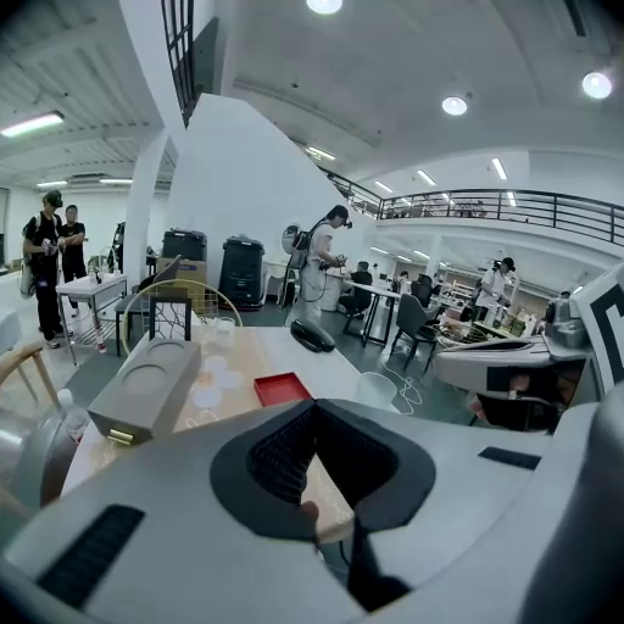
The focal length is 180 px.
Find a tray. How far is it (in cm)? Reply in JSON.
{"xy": [282, 389], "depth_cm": 39.1}
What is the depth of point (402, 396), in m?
1.430
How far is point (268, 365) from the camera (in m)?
0.473
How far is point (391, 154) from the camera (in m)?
4.005
